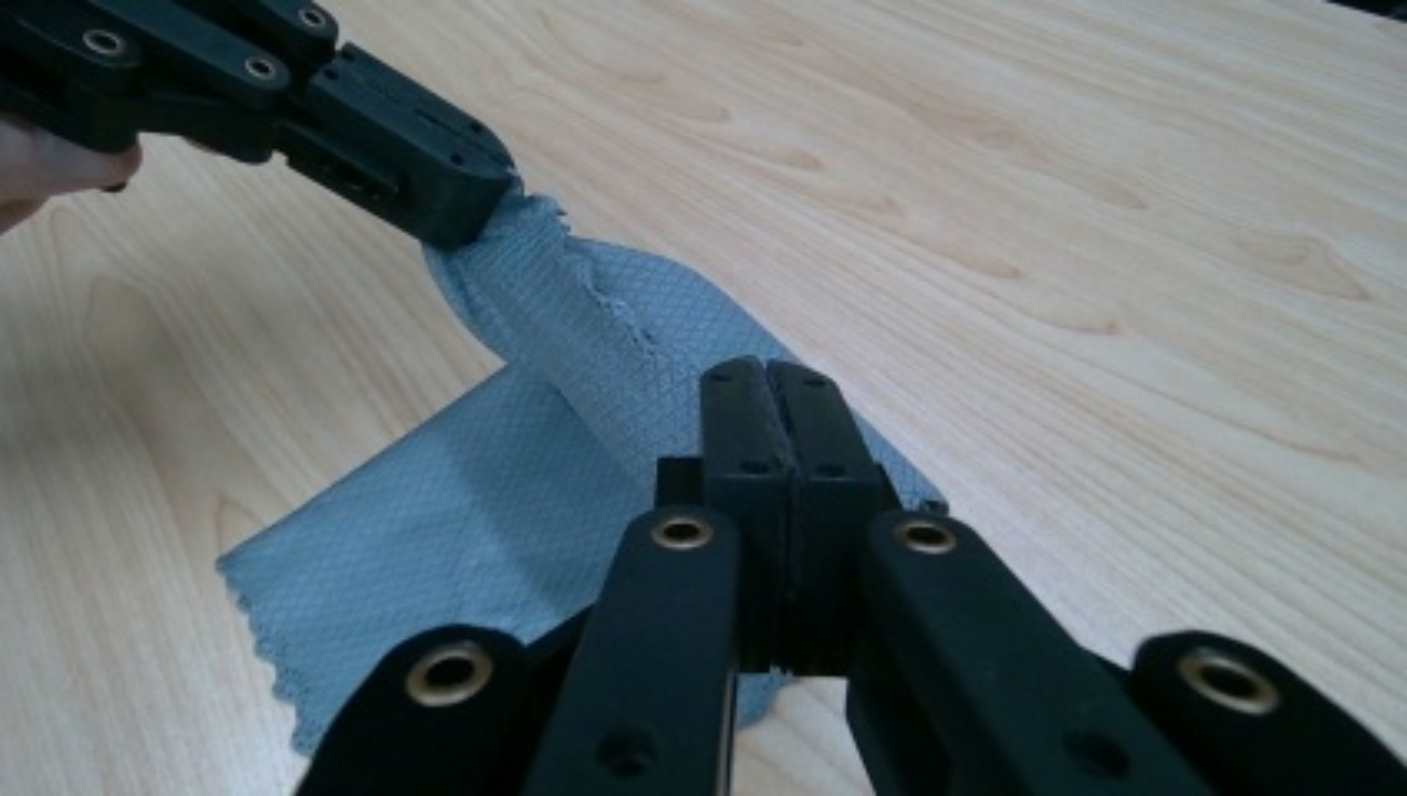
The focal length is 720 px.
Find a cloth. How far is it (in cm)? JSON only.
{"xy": [466, 532], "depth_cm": 18.7}
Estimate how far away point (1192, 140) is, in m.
0.27
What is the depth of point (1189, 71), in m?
0.29
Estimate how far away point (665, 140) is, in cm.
28.7
